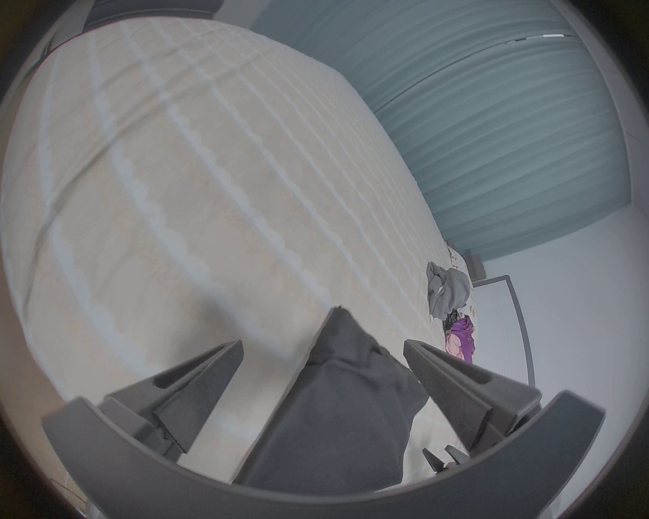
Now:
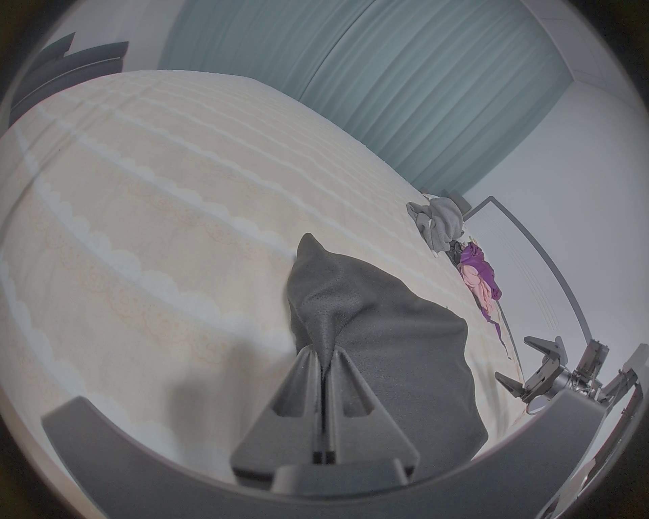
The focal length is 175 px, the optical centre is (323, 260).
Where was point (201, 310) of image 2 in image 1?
[272, 342]
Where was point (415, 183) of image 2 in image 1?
[446, 233]
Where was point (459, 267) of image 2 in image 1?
[447, 333]
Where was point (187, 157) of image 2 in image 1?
[277, 188]
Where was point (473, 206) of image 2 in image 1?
[487, 276]
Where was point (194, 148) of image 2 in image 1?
[283, 176]
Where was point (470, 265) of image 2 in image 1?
[457, 335]
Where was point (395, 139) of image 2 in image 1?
[446, 186]
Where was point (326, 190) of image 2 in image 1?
[371, 246]
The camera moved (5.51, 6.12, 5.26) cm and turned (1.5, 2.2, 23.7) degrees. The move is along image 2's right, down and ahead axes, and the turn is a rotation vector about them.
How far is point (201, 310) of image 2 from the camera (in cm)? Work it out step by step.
Same point in image 1: (272, 342)
Lens distortion: too large to triangulate
Depth: about 8.8 cm
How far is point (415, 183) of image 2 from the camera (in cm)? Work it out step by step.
Same point in image 1: (446, 233)
Lens distortion: too large to triangulate
Depth: about 146.5 cm
